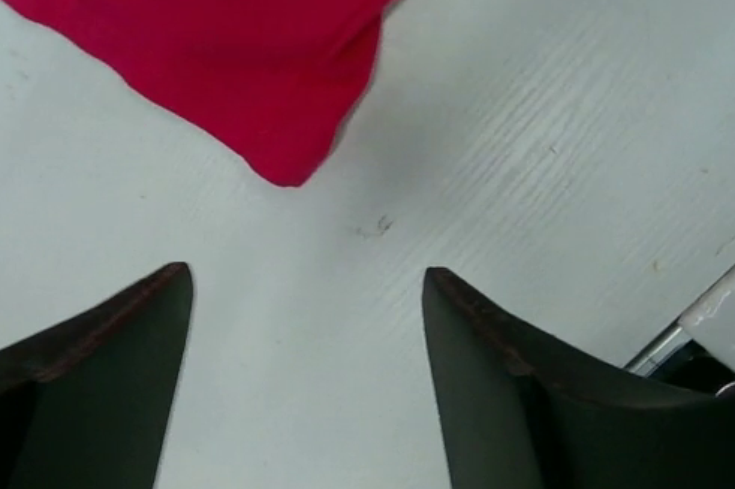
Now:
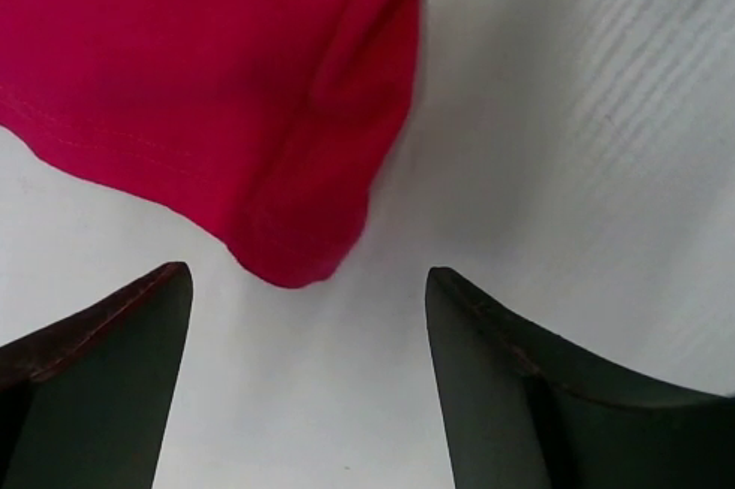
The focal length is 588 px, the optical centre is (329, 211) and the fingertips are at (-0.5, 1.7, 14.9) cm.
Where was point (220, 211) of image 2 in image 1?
[241, 134]
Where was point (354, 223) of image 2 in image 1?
[324, 147]
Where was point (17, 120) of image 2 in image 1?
[124, 61]
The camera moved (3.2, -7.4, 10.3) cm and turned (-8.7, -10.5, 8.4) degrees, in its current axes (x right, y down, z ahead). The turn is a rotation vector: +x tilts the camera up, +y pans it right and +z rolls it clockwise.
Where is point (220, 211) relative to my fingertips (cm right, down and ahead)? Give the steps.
Match in image 1: (241, 134)
Lens distortion: small
Corrected for the turn = (241, 134) rotated by (8.7, 10.5, -8.4) degrees = (331, 48)
Shift in y = 48 - 211 = -163 px
Pixels from centre = 48 - 211 = -163 px
Depth = (focal length · move down - pixels from centre · move ahead) / shift = (588 · (-7.4) - (-163) · 10.3) / (-163) = (-4351.2 - (-1678.9)) / (-163) = -2672.3 / (-163) = 16.4 cm
Right of the camera = (x - centre x) · depth / focal length = (220 - 329) · 16.4 / 588 = -3.0 cm
Down from the camera = (y - centre y) · depth / focal length = (211 - 211) · 16.4 / 588 = 0.0 cm
Offset = (right, down, depth) - fingertips = (-3.0, 0.0, 16.4) - (-0.5, 1.7, 14.9) = (-2.5, -1.7, 1.5) cm
Between the fingers? no
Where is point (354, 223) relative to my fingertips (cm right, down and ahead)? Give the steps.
Match in image 1: (324, 147)
Lens distortion: small
Corrected for the turn = (324, 147) rotated by (8.7, 10.5, -8.4) degrees = (418, 46)
Shift in y = 46 - 223 = -177 px
Pixels from centre = 46 - 211 = -165 px
Depth = (focal length · move down - pixels from centre · move ahead) / shift = (588 · (-7.4) - (-165) · 10.3) / (-177) = (-4351.2 - (-1699.5)) / (-177) = -2651.7 / (-177) = 15.0 cm
Right of the camera = (x - centre x) · depth / focal length = (354 - 329) · 15.0 / 588 = 0.6 cm
Down from the camera = (y - centre y) · depth / focal length = (223 - 211) · 15.0 / 588 = 0.3 cm
Offset = (right, down, depth) - fingertips = (0.6, 0.3, 15.0) - (-0.5, 1.7, 14.9) = (1.1, -1.4, 0.1) cm
Between the fingers? maybe
